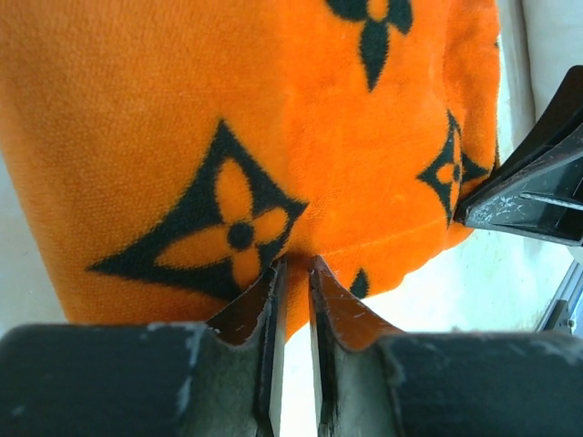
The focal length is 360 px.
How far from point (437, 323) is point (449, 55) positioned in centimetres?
21.1

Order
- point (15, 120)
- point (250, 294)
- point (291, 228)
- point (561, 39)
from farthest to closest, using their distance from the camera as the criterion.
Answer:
point (561, 39) → point (291, 228) → point (250, 294) → point (15, 120)

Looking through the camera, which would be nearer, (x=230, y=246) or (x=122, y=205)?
(x=122, y=205)

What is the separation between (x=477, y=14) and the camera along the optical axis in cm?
17.8

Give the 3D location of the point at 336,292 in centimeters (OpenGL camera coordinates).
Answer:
(1.2, -2.1, -10.2)

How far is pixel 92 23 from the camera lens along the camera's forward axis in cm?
7.7

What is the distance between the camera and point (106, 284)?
0.302 feet

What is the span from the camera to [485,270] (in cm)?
35.9

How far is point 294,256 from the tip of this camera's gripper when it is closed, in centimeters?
1.4

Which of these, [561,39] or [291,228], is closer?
[291,228]

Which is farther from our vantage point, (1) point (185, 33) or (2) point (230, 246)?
(2) point (230, 246)

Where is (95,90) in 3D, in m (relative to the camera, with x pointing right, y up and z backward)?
(-0.045, 0.029, -0.080)

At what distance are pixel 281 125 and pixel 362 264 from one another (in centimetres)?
8.0

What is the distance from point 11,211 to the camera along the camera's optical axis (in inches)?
4.63

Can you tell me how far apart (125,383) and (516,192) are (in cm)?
21.9

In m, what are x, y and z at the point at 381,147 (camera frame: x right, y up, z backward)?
(0.036, 0.030, -0.149)

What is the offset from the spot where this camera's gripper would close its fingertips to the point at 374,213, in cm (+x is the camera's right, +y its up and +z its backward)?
(3.4, 2.2, -0.7)

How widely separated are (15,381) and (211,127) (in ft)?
0.249

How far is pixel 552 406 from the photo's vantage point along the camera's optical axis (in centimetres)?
2.9

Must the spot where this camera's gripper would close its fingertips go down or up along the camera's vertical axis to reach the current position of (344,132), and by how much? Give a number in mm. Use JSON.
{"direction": "up", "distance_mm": 52}

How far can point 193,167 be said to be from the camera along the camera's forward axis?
9.6 cm

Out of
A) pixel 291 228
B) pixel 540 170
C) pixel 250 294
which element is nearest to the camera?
pixel 250 294

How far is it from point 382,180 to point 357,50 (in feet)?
0.175

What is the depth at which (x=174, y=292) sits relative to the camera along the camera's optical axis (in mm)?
102

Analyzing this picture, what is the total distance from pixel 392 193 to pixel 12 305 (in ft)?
0.490

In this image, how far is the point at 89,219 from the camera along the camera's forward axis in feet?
0.280

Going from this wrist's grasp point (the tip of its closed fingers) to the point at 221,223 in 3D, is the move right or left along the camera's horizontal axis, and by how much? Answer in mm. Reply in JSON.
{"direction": "left", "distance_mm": 23}
